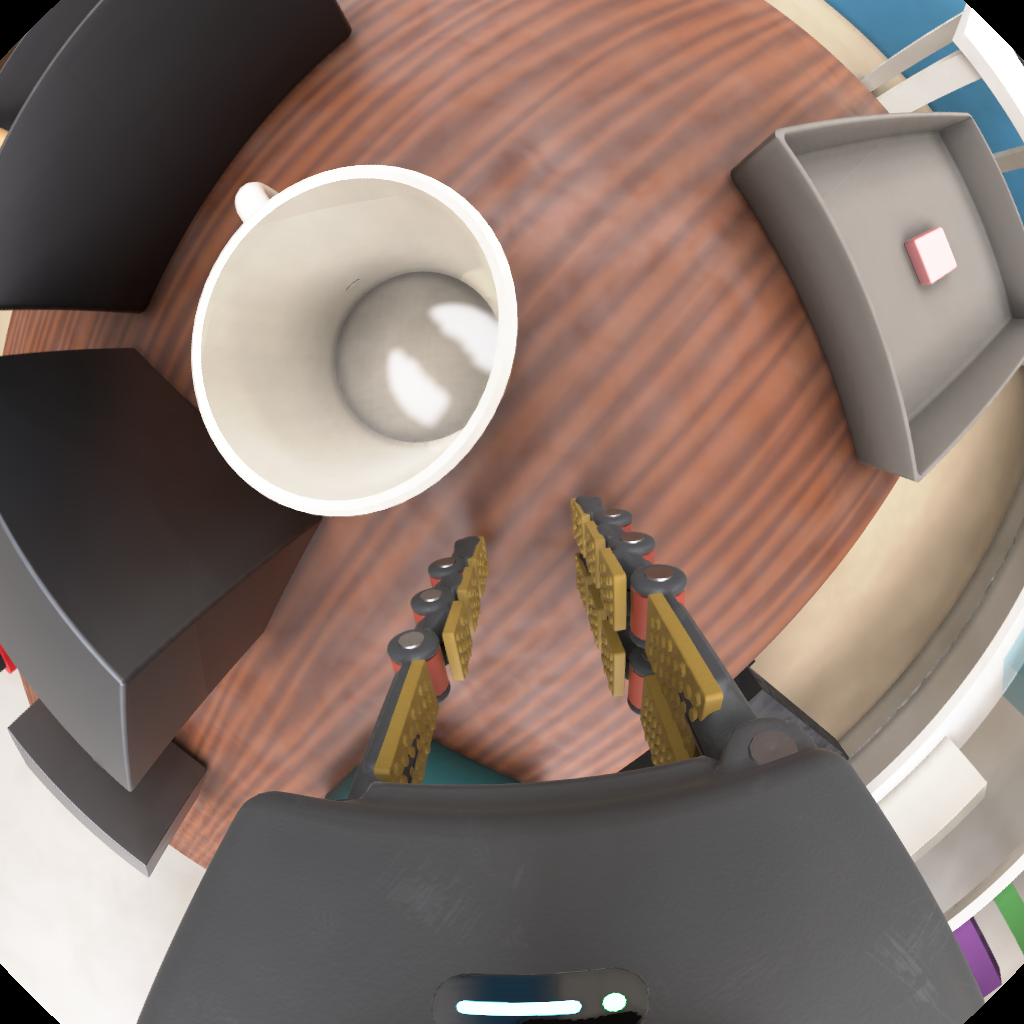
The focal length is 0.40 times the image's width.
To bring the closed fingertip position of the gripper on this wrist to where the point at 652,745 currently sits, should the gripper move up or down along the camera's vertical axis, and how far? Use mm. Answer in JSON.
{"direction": "down", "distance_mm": 38}

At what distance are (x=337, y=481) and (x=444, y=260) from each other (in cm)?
9.3

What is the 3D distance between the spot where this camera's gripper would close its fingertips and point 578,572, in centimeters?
2.4

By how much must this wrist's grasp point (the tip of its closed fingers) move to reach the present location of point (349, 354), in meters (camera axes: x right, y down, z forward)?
(-0.082, -0.095, 0.001)

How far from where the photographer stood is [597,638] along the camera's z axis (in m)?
0.14

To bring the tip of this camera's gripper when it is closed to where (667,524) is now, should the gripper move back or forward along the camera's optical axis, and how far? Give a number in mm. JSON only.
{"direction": "forward", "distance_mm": 29}

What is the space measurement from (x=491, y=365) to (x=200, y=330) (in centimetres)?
11.7

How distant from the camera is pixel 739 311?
0.534 feet

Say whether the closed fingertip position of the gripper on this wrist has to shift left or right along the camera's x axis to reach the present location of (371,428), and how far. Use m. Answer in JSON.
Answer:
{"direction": "left", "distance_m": 0.072}

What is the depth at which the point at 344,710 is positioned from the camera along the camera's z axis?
239 millimetres

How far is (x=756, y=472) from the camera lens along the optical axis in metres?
0.19

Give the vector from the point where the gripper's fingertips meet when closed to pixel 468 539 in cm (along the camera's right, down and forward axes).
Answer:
(-2.7, -1.1, 1.1)

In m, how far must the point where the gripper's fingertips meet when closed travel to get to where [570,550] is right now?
0.04

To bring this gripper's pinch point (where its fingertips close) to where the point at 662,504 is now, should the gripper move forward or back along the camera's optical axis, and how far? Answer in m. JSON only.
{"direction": "forward", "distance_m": 0.026}

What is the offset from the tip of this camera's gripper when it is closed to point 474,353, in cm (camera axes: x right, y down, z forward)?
(-2.4, -9.1, 0.1)

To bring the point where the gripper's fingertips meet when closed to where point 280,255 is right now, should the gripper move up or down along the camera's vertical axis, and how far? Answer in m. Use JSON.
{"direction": "up", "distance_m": 0.100}

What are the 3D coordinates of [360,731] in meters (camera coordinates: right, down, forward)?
(-0.105, 0.153, 0.245)

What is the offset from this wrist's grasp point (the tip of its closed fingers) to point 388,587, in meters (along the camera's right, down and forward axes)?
(-0.073, 0.017, 0.042)

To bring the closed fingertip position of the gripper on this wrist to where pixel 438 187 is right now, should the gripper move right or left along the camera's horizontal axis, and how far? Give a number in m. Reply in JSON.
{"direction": "left", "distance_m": 0.025}

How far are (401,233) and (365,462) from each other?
0.08 meters
